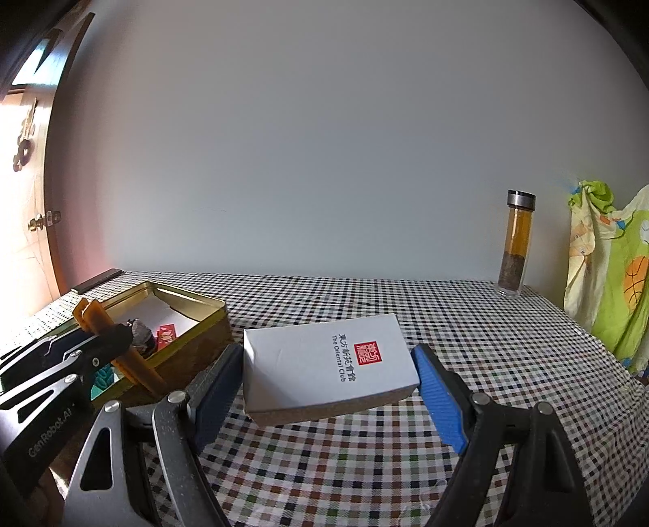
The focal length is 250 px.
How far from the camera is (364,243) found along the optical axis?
480 mm

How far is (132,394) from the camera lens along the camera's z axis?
5.61 inches

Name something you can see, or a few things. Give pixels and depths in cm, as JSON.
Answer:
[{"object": "open gold metal tin", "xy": [190, 302], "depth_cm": 30.1}, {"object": "checked tablecloth", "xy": [446, 324], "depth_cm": 32.7}, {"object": "white box", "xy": [328, 365], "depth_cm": 10.1}]

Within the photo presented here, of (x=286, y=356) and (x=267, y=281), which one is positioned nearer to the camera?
(x=286, y=356)

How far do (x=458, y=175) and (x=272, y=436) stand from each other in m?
0.51

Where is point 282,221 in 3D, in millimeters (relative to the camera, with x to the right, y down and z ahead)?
(-90, -115, 479)

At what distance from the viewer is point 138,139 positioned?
428 millimetres

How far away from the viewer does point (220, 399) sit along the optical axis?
0.08 m

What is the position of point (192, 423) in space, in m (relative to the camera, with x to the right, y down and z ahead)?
(-0.042, 0.045, 0.060)

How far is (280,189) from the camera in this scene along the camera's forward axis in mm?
457

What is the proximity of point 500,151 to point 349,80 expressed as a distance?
0.34 metres

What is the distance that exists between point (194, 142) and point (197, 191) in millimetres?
117

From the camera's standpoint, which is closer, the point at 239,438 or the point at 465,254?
the point at 239,438

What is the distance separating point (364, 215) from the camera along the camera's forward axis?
46.2 cm

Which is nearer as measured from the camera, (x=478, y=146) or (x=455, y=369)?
(x=455, y=369)

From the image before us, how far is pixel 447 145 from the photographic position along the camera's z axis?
397 millimetres

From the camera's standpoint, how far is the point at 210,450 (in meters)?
0.14

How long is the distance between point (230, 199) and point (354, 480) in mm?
508
